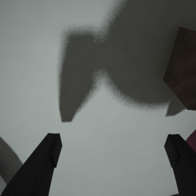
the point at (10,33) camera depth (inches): 3.3
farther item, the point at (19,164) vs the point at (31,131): point at (19,164)
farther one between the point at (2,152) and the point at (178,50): point at (2,152)
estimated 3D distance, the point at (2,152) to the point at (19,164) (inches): 1.0
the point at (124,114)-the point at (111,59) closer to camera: point at (111,59)
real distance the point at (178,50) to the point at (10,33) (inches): 4.2
